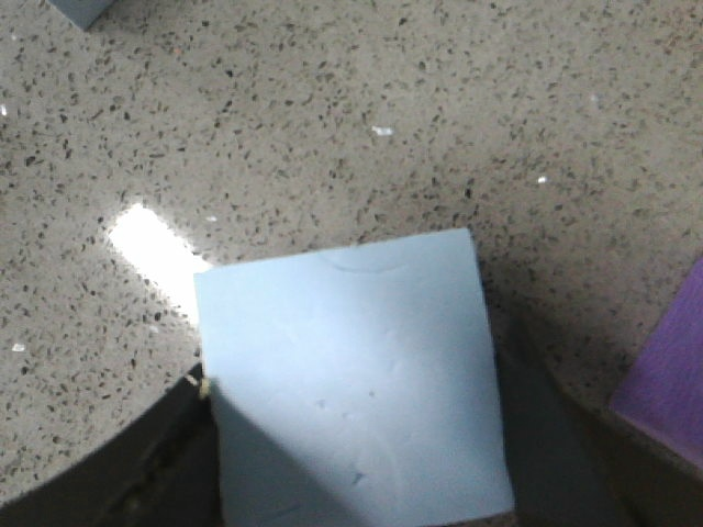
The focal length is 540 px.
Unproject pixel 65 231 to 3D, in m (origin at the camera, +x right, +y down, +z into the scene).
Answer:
(-0.093, -0.006, 0.179)

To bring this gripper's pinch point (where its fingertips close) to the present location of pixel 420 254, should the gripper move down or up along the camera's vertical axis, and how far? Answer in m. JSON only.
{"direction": "up", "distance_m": 0.031}

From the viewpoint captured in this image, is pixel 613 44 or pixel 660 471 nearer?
pixel 660 471

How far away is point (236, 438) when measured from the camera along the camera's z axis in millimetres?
107

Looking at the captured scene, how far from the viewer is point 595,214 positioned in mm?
172

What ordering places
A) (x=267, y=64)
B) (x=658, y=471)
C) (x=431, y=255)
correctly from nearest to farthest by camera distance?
1. (x=658, y=471)
2. (x=431, y=255)
3. (x=267, y=64)

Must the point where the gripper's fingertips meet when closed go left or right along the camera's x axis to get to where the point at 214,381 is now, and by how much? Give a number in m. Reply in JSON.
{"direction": "left", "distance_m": 0.028}

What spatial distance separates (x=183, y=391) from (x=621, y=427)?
5.21 inches

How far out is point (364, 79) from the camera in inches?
7.06

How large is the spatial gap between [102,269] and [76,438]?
0.053 m

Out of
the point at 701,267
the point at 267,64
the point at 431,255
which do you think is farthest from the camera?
the point at 267,64

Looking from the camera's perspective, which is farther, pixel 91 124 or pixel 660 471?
pixel 91 124

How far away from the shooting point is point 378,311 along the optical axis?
0.371ft

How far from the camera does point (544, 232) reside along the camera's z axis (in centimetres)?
17.2

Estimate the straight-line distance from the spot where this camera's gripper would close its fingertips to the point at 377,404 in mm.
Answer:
7

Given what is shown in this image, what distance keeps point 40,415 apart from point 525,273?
15.9cm

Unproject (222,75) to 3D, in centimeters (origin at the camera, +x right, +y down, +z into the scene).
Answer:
(-4.2, -5.9, 18.2)

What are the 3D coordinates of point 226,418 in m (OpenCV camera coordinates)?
(-0.024, 0.033, 0.107)

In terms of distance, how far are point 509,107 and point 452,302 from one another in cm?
9.0

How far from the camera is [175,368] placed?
0.173 metres

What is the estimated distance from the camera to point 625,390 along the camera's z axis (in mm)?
160

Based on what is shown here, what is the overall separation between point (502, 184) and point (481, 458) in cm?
9.4

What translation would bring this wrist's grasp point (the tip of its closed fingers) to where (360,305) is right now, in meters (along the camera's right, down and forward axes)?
(0.000, -0.020, -0.003)

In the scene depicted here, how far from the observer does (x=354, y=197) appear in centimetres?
17.6

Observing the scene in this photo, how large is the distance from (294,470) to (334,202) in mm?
91

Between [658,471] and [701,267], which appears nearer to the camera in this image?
[658,471]

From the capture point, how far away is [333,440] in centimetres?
10.9
